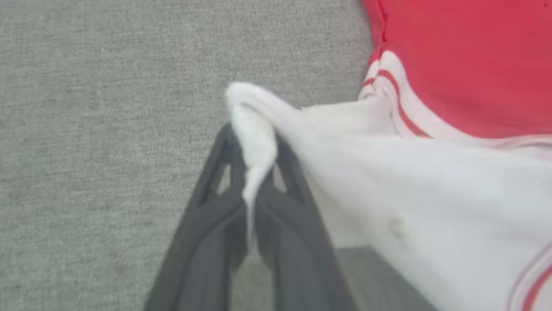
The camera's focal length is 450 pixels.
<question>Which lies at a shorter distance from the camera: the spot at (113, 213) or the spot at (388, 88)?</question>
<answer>The spot at (113, 213)</answer>
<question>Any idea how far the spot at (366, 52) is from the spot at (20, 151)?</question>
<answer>Around 14.1 centimeters</answer>
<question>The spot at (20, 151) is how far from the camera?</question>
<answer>Around 15.8 centimeters</answer>
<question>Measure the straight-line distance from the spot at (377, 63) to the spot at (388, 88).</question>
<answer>Around 1.3 centimeters</answer>
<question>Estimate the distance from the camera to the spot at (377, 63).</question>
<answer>Around 18.3 centimeters</answer>
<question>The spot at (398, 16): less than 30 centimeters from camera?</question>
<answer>Yes</answer>
